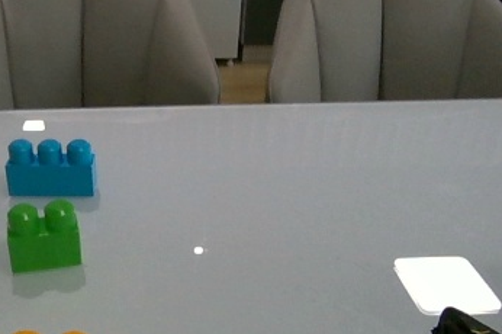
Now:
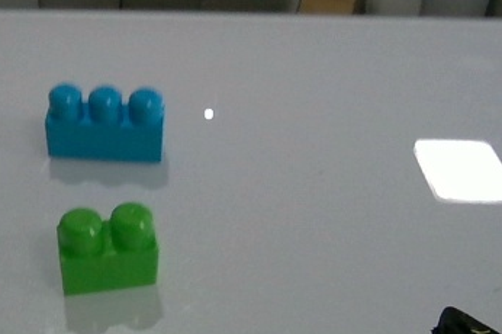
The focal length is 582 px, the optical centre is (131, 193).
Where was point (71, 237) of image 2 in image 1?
[13, 222]
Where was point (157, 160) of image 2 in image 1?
[90, 194]
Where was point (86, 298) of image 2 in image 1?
[28, 275]
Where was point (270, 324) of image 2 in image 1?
[165, 285]
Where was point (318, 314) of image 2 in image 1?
[202, 278]
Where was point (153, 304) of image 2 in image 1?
[78, 277]
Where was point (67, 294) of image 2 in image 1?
[14, 273]
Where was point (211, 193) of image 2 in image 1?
[130, 214]
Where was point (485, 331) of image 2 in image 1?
on the gripper
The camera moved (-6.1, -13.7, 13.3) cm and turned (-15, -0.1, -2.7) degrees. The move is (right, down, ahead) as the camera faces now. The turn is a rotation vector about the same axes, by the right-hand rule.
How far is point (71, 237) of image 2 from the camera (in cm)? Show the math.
Same point in image 1: (13, 222)
Lens distortion: small
With the camera's turn undone = (13, 222) rotated by (15, 0.1, 2.7) degrees = (14, 62)
Shift in y = 62 - 237 = -175 px
Pixels from centre = 62 - 193 = -131 px
Depth = (focal length * move down - pixels from centre * move ahead) / shift = (582 * (-13.7) - (-131) * 13.3) / (-175) = (-7973.4 - (-1742.3)) / (-175) = -6231.1 / (-175) = 35.6 cm
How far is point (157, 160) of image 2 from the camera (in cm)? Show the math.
Same point in image 1: (90, 194)
Lens distortion: small
With the camera's turn undone = (90, 194) rotated by (15, 0.1, 2.7) degrees = (93, 36)
Shift in y = 36 - 160 = -124 px
Pixels from centre = 36 - 193 = -157 px
Depth = (focal length * move down - pixels from centre * move ahead) / shift = (582 * (-13.7) - (-157) * 13.3) / (-124) = (-7973.4 - (-2088.1)) / (-124) = -5885.3 / (-124) = 47.5 cm
